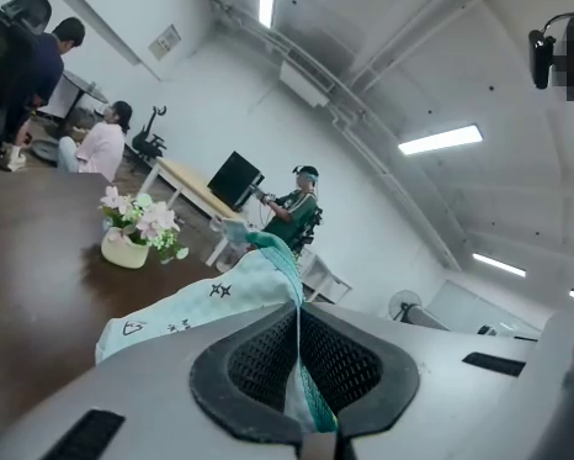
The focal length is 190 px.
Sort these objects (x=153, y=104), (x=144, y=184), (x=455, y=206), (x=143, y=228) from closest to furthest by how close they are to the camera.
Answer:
(x=143, y=228) < (x=144, y=184) < (x=153, y=104) < (x=455, y=206)

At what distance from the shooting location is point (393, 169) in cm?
344.0

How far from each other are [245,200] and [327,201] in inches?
72.34

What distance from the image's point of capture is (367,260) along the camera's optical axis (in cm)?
391.5

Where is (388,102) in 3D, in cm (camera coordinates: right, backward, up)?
(174.2, -250.8, 215.2)

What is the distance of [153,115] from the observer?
226.2cm

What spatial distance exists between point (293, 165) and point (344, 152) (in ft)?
3.49

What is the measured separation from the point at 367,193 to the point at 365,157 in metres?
0.77

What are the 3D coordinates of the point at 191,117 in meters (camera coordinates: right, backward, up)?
(-1.780, -2.860, 2.022)

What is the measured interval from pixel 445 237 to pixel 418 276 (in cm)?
126.5

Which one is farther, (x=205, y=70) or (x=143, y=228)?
(x=205, y=70)

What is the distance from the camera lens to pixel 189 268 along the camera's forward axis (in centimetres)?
62.6

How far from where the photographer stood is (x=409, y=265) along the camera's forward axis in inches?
163.02

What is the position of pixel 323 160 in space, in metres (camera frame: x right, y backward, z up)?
(0.694, -3.361, 1.318)

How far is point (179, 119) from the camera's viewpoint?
9.270ft

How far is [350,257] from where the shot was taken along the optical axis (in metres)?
3.84

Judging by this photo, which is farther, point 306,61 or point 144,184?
point 306,61

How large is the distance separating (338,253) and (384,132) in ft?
8.57

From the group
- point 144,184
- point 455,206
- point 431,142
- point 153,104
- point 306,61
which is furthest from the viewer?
point 455,206

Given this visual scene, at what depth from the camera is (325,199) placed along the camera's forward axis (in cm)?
351.9

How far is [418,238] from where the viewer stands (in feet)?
13.21

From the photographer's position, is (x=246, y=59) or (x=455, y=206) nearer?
(x=246, y=59)

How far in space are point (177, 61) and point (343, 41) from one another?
118.90 inches
